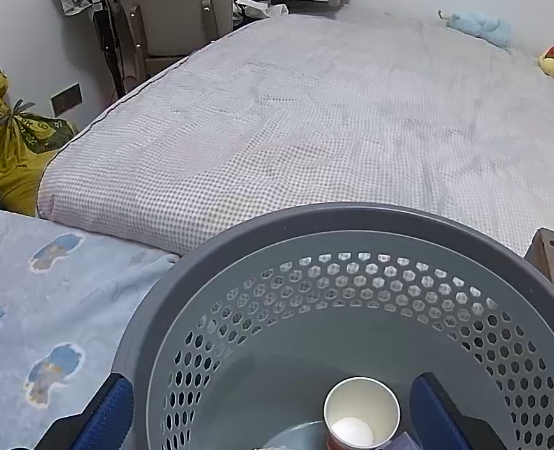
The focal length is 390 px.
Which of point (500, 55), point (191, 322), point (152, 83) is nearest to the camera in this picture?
point (191, 322)

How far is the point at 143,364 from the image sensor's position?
6.61 inches

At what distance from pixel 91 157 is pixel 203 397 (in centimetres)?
43.9

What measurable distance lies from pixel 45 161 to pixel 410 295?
121.2 cm

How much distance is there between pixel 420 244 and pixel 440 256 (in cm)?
1.6

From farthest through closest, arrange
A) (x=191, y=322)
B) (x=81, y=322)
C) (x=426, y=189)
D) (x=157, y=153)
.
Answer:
(x=157, y=153)
(x=426, y=189)
(x=81, y=322)
(x=191, y=322)

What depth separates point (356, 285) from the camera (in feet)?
0.953

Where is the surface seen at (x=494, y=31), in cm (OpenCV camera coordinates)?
(84.5, -79.9, 124.7)

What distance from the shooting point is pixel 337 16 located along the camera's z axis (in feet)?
4.165

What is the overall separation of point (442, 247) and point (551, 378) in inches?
4.55

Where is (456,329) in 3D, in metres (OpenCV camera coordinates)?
(0.137, 0.075, 0.268)

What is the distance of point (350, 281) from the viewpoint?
0.288 m

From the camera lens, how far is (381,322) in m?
0.304

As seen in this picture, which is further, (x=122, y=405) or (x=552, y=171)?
(x=552, y=171)

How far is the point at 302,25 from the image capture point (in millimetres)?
1124

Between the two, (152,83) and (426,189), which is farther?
(152,83)

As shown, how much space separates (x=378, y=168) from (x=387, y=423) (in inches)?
12.79

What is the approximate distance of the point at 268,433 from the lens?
0.325 m

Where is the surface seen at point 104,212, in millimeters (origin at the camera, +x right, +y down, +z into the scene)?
(-227, -21, 486)

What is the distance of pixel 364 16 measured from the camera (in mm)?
1303

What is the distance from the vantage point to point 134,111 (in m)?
0.653

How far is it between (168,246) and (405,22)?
4.400 ft

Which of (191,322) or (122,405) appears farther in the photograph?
(191,322)
